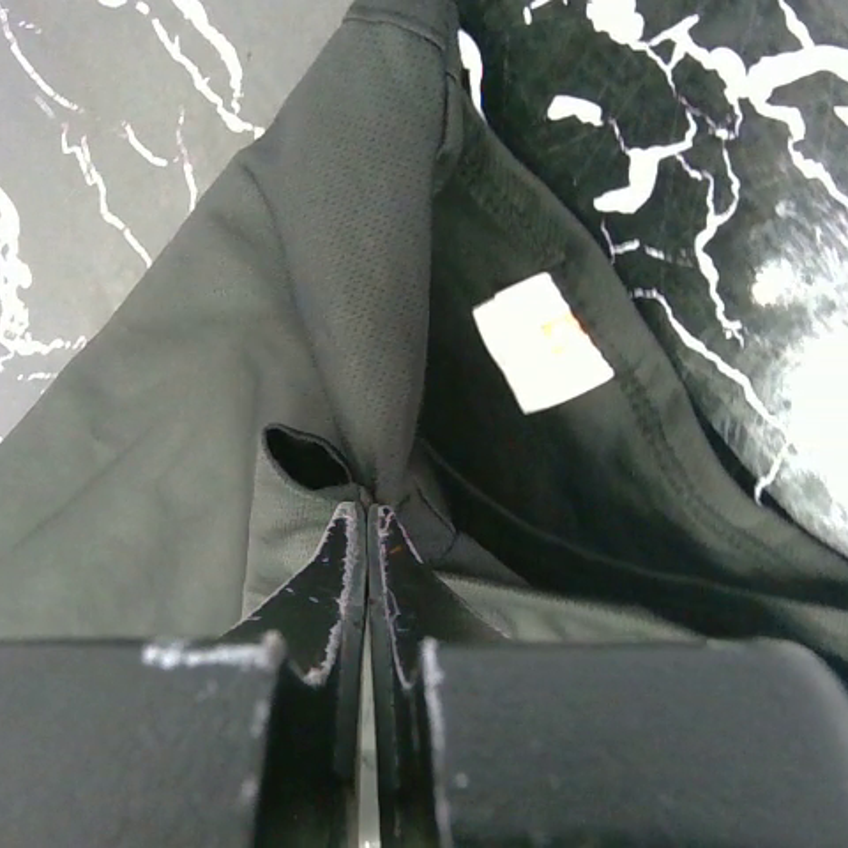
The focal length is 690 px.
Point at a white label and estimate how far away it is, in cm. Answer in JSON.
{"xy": [550, 361], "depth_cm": 17.5}
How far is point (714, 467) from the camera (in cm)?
16.6
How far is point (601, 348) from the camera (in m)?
0.168
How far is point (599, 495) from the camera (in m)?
0.182
